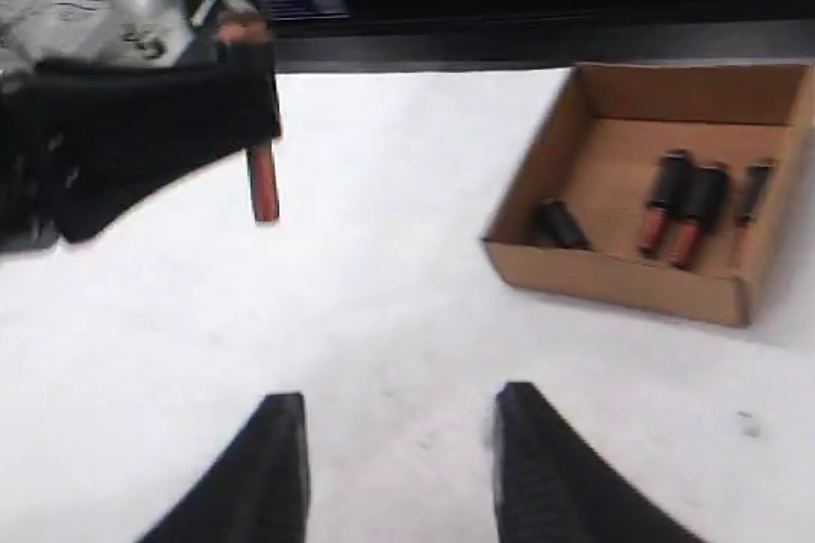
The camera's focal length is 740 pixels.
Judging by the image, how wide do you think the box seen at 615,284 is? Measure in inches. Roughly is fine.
The breadth of the box seen at 615,284 is about 7 in.
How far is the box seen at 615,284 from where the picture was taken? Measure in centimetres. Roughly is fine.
From the viewpoint of this photo, the box seen at 615,284 is 46 cm away.
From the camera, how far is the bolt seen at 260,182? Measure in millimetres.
Along the camera's viewing axis, the bolt seen at 260,182 is 266 mm out.
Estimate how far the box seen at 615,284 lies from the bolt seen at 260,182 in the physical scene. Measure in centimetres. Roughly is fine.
The bolt seen at 260,182 and the box seen at 615,284 are 27 cm apart.
